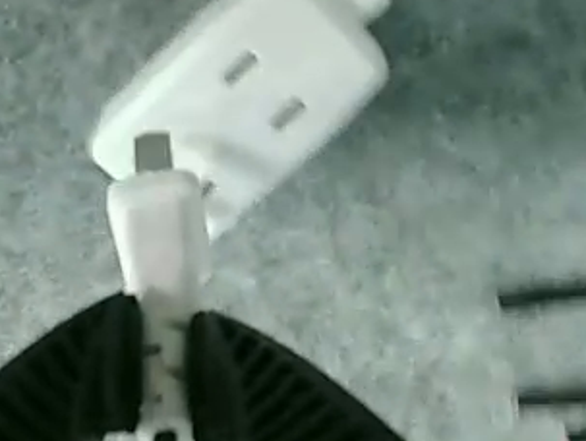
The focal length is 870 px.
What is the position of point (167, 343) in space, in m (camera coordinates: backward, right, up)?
(-0.124, -0.018, -0.017)

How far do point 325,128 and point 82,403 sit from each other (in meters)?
0.074

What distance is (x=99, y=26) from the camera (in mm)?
163

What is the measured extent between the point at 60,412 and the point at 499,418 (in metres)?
0.146

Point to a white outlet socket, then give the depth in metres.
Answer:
(252, 88), 0.152 metres

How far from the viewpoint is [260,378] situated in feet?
0.367

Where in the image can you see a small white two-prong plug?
(157, 231)

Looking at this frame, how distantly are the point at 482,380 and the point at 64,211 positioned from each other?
0.349 ft

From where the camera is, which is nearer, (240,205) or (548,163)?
(240,205)

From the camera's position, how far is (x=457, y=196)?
18.8 cm

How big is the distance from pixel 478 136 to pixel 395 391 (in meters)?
0.068

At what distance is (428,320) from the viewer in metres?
0.205

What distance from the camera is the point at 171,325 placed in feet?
0.410

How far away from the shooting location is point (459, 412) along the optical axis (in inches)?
8.64

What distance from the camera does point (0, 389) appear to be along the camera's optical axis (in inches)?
3.95

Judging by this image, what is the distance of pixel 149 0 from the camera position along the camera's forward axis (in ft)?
0.529

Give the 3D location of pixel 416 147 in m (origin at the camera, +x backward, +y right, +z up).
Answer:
(-0.182, 0.026, 0.015)

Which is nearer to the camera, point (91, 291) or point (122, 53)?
point (122, 53)

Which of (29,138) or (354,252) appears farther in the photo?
(354,252)
